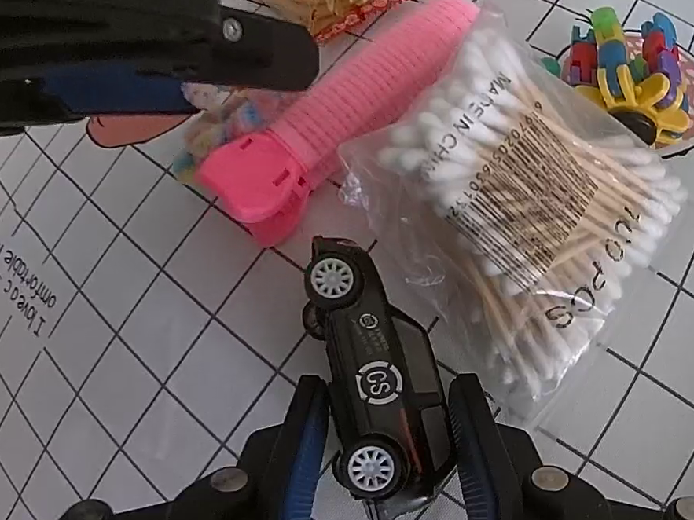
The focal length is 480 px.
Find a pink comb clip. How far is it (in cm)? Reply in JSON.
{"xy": [262, 174], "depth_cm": 13.4}
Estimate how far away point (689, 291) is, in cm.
12.6
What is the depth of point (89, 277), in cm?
16.3
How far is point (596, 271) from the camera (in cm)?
11.0
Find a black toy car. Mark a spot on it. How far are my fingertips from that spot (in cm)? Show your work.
Where the fingertips would meet: at (386, 395), depth ≈ 12.9 cm
Black toy car: at (398, 458), depth ≈ 9.7 cm
Forward = object depth − fingertip depth = 9.7 − 12.9 = -3.2 cm
Right of the fingertips ≈ 0.2 cm
Down from the fingertips ≈ 0.5 cm
Total distance = √(forward² + right² + down²) = √((-3.2)² + 0.2² + 0.5²) = 3.2 cm
